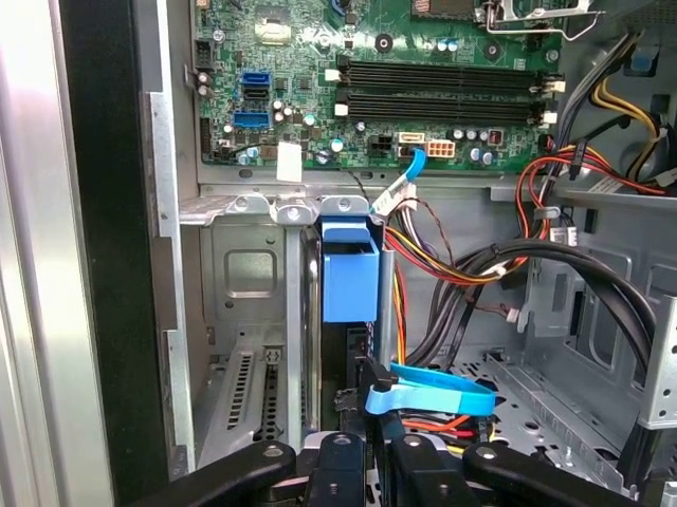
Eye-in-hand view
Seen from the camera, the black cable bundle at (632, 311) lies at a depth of 22 cm.
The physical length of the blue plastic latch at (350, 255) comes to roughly 4 cm.
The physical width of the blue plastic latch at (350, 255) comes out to 2 cm.
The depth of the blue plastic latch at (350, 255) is 16 cm.
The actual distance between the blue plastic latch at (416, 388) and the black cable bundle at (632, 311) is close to 15 cm.
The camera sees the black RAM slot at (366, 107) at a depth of 28 cm.
